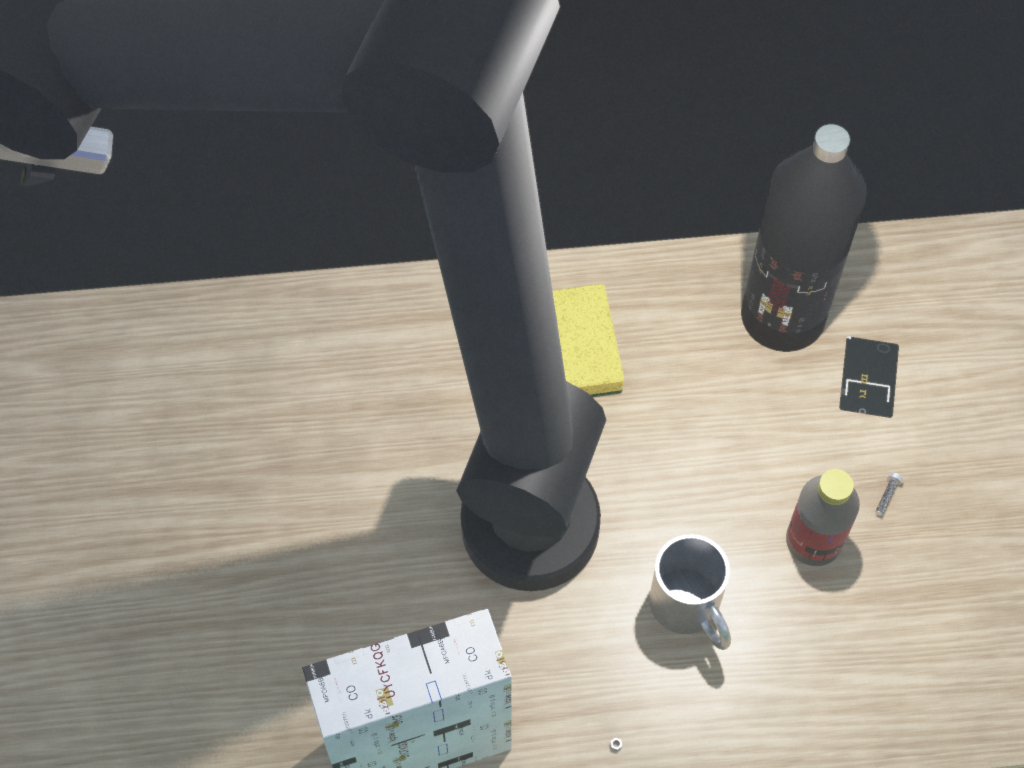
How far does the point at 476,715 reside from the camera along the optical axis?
1.46 meters

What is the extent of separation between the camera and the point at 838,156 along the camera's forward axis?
152.8 centimetres

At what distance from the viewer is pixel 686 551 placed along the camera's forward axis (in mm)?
1630

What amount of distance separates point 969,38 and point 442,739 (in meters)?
1.84

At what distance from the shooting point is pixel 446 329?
1.79 meters

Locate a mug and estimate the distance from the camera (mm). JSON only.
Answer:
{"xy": [691, 580], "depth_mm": 1664}

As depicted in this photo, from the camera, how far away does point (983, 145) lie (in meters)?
2.79

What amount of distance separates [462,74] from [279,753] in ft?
2.62

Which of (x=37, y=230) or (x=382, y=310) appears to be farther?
(x=37, y=230)

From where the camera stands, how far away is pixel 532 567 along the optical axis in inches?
64.44

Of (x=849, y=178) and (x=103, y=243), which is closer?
(x=849, y=178)

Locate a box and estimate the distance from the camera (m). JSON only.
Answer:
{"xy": [416, 698], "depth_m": 1.395}

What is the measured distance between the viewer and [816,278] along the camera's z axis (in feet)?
5.43

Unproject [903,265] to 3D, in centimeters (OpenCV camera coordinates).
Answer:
(41.2, -12.5, 183.1)

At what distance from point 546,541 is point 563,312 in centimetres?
26.3

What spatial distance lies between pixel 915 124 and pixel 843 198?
51.94 inches

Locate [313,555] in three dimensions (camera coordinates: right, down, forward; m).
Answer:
(-0.192, 0.165, 1.680)

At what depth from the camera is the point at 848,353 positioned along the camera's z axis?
70.14 inches

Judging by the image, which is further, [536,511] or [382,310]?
[382,310]
